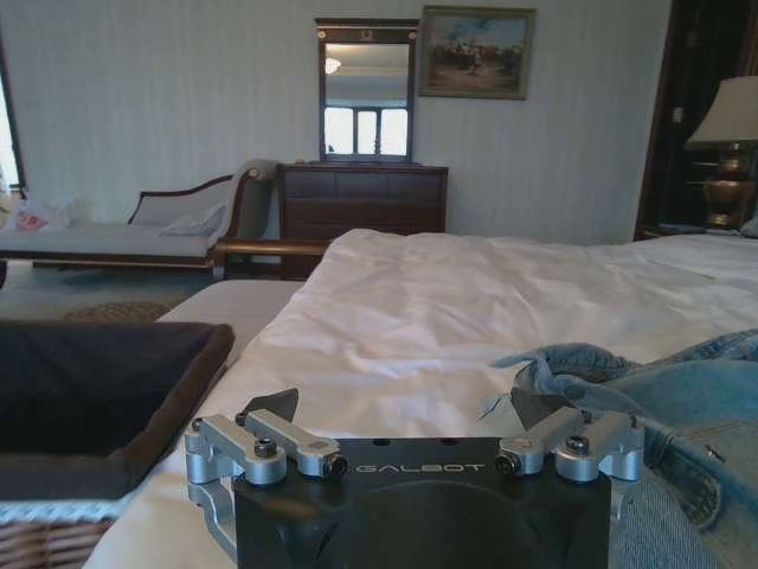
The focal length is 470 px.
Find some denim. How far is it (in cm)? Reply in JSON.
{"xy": [714, 370], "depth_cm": 53.2}
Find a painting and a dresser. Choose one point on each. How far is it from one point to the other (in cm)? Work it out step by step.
Painting: pixel (475, 48), depth ≈ 338.4 cm
Dresser: pixel (327, 200), depth ≈ 321.0 cm
Difference in the image plane ≈ 156.0 cm
Depth difference = 338.4 - 321.0 = 17.4 cm
Straight-line distance = sqrt(difference in the image plane^2 + depth difference^2) = sqrt(156.0^2 + 17.4^2) = 157.0 cm
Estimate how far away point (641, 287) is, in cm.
109.4
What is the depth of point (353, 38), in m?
3.339
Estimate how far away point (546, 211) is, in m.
3.681
